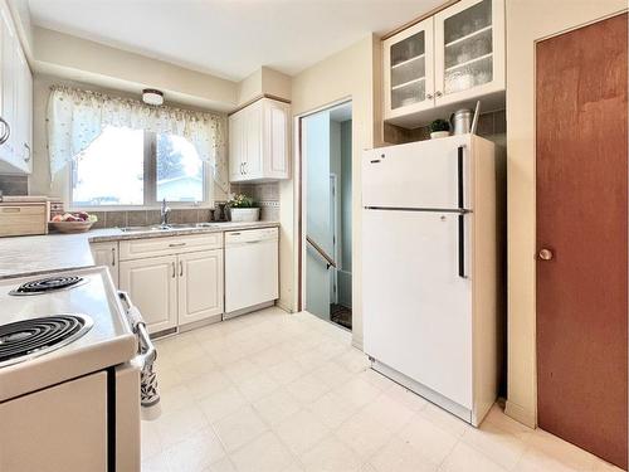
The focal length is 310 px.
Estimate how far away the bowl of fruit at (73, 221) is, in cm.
249.6
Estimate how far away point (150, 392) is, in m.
0.827
